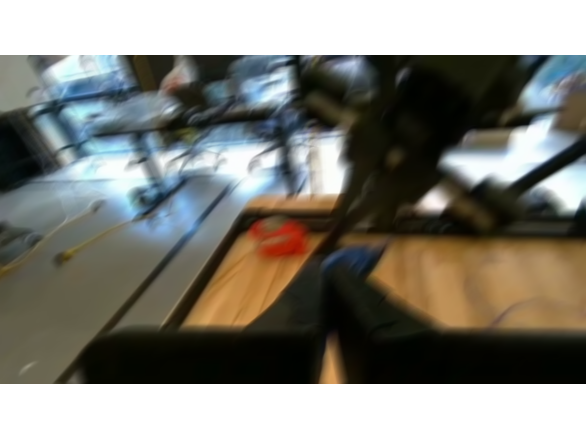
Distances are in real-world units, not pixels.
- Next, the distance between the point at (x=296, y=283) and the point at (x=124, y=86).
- 4.39 m.
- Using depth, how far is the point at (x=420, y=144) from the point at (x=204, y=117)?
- 2.11 m.
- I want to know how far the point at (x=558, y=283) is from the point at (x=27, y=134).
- 5.01 m.
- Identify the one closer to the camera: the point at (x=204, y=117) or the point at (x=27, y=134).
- The point at (x=204, y=117).
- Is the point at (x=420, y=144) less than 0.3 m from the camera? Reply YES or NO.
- YES.
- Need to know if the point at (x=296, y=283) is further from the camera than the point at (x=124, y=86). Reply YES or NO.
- NO.
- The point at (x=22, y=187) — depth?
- 3.95 m.
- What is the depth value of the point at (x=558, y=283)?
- 0.50 m.
